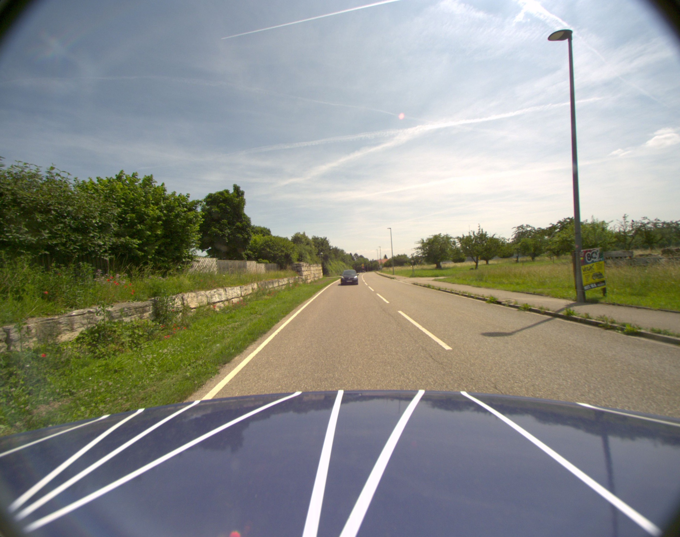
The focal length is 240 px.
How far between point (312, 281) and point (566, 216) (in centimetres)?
6309

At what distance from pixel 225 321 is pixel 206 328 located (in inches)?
31.4

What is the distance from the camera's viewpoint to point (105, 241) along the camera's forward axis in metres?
6.95

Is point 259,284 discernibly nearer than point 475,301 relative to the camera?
No

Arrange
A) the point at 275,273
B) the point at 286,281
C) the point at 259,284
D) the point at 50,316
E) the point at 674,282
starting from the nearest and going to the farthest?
the point at 50,316 → the point at 674,282 → the point at 259,284 → the point at 286,281 → the point at 275,273

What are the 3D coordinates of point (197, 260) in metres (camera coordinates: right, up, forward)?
(-7.31, 0.52, 12.18)

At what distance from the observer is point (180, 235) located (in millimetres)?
9609

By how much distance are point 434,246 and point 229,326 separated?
51135 mm

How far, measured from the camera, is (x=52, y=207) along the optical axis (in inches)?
219

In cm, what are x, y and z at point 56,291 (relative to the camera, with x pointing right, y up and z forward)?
(-571, -41, 480)

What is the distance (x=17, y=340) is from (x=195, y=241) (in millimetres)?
6588

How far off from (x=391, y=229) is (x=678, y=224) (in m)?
41.6

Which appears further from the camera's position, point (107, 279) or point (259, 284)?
point (259, 284)

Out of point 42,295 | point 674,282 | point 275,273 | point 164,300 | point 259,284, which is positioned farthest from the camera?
point 275,273

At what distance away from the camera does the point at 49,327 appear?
4141 millimetres

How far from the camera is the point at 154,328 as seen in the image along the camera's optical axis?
20.0 ft

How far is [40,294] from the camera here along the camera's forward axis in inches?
178

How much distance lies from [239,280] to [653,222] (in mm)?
57953

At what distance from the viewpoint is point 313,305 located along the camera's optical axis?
11.3 m

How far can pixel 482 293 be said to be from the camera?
11.3 metres

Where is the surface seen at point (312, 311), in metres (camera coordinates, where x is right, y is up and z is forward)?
(-1.15, -1.63, 9.69)

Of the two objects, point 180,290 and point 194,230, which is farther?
point 194,230

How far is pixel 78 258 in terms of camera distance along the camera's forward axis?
675cm
